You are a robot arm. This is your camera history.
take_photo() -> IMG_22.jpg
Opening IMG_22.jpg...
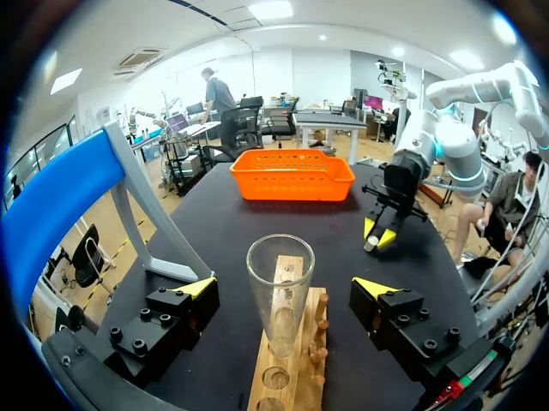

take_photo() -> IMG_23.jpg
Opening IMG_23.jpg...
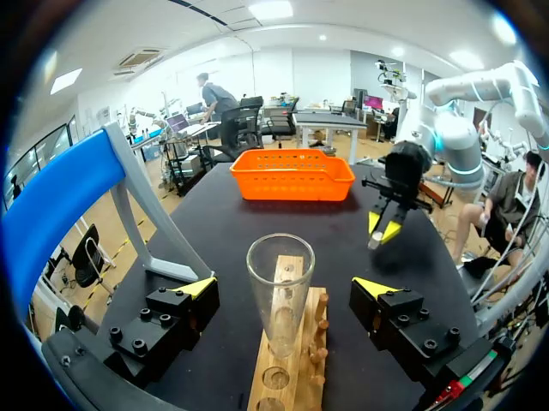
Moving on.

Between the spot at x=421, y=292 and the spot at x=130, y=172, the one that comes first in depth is the spot at x=130, y=172.
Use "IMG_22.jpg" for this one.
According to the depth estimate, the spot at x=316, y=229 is 0.37 m from the camera.
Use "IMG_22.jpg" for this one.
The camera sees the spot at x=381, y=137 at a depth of 3.98 m.
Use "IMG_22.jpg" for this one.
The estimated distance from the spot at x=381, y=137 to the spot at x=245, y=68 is 4.19 m.
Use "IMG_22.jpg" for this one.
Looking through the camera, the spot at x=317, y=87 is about 4.00 m away.
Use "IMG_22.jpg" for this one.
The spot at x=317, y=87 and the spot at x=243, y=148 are 3.92 m apart.
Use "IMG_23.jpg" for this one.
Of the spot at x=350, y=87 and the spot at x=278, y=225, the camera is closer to the spot at x=278, y=225.
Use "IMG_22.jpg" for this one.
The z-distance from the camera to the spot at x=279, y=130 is 2.31 m.
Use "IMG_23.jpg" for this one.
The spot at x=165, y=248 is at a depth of 0.33 m.
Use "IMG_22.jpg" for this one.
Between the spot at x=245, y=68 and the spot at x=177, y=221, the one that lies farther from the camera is the spot at x=245, y=68.
